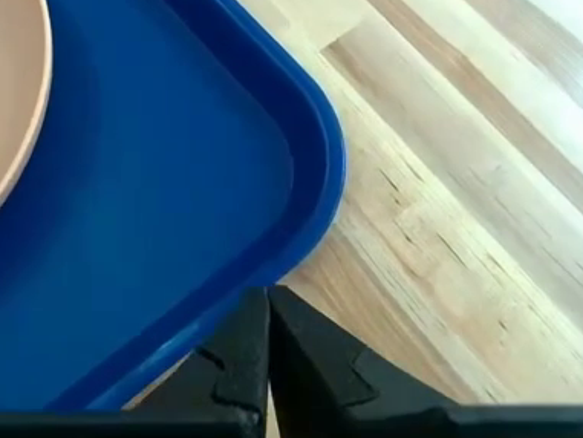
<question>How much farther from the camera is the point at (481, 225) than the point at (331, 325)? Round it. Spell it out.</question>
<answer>seventeen centimetres</answer>
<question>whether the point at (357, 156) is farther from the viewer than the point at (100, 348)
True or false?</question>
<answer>true</answer>
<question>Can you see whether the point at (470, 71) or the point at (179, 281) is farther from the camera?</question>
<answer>the point at (470, 71)</answer>
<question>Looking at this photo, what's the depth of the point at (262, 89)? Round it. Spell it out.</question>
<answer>twenty-six centimetres</answer>
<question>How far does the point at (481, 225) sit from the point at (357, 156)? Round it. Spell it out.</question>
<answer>seven centimetres</answer>
